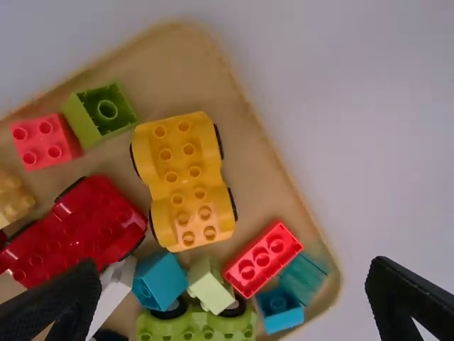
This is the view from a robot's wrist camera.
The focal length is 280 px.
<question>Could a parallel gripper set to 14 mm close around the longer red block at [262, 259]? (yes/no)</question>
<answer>No.</answer>
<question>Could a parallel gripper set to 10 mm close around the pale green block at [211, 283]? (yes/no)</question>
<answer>No.</answer>
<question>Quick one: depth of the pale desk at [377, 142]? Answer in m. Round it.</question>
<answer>0.24 m.</answer>
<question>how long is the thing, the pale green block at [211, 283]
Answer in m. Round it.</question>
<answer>0.04 m.</answer>
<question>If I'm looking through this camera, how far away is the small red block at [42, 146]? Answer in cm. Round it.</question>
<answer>19 cm.</answer>
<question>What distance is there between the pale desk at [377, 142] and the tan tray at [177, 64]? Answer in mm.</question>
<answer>178 mm.</answer>
